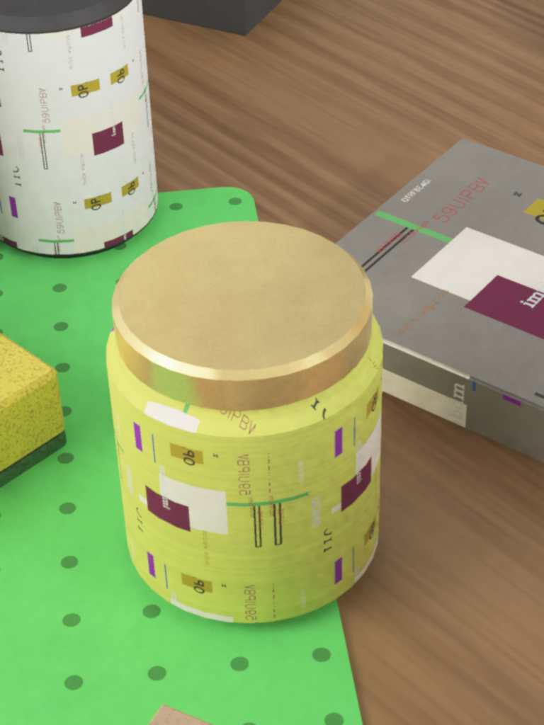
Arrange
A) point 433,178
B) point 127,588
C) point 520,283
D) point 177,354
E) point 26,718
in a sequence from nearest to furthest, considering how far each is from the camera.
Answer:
point 177,354
point 26,718
point 127,588
point 520,283
point 433,178

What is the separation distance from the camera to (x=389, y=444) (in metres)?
0.578

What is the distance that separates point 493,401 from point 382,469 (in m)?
0.046

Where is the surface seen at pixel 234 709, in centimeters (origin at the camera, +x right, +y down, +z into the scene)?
(-1.1, 10.4, 48.6)

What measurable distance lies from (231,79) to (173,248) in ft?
1.013

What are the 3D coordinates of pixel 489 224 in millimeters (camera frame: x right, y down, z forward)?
(86, -55, 639)

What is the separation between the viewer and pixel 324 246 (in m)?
0.491

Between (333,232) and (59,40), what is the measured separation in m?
0.147

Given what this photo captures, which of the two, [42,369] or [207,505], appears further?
[42,369]

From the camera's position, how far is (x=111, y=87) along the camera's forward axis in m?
0.625

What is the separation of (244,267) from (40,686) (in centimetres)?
14.2

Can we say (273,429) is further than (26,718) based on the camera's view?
No

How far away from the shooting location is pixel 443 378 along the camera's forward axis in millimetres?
575

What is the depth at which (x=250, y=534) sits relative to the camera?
480mm

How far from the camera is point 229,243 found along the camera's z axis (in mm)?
494

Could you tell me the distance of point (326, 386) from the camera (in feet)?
1.504

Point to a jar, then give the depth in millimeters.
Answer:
[247, 419], 456 millimeters

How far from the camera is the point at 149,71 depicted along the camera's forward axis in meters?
0.792
